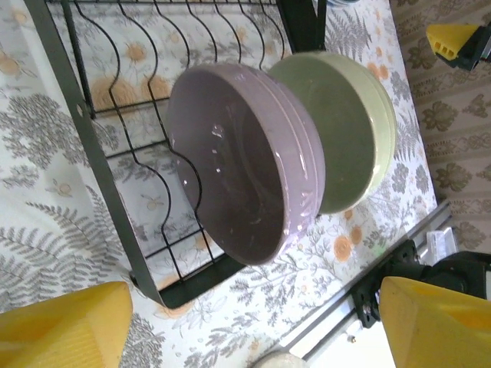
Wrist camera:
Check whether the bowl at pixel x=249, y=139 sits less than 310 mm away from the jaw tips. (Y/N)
Y

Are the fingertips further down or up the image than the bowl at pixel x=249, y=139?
down

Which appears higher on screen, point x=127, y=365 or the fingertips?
the fingertips

